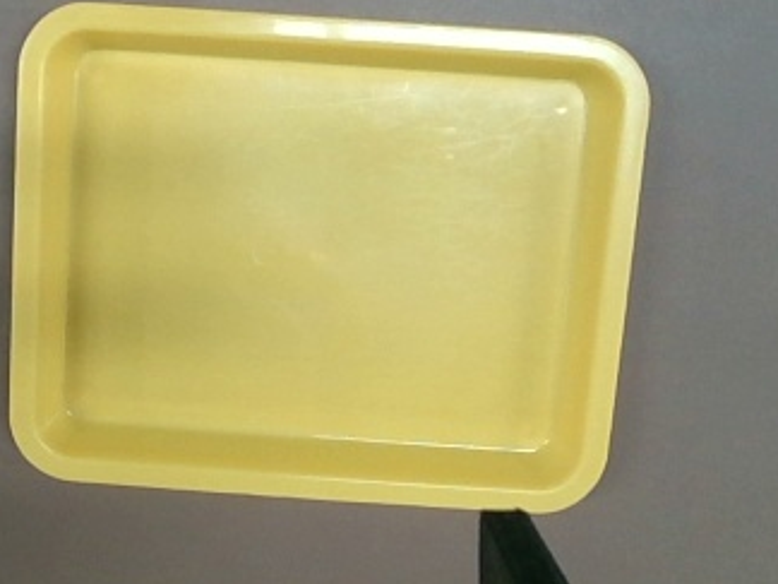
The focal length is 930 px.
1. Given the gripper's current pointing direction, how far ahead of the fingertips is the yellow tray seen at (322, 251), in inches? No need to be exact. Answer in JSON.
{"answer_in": 14}
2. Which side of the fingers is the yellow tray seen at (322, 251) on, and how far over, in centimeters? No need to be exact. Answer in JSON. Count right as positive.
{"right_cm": 5}
